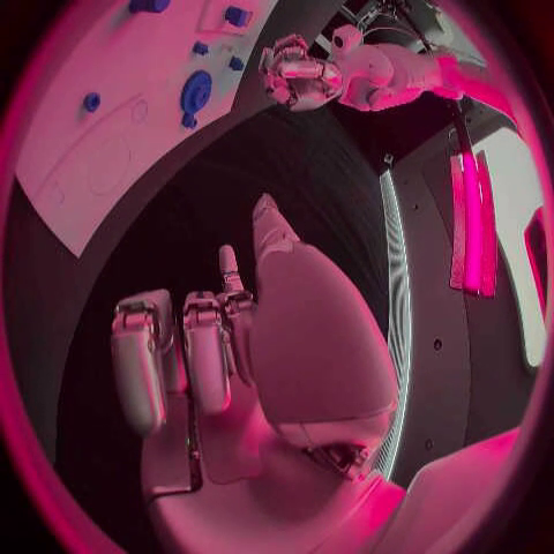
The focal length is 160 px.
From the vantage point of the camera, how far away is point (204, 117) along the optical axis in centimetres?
23.4

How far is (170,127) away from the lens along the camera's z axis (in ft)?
0.561

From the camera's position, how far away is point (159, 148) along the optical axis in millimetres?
180

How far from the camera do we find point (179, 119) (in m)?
0.177

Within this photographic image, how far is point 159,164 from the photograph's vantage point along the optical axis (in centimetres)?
22.0

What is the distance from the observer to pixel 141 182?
0.637ft
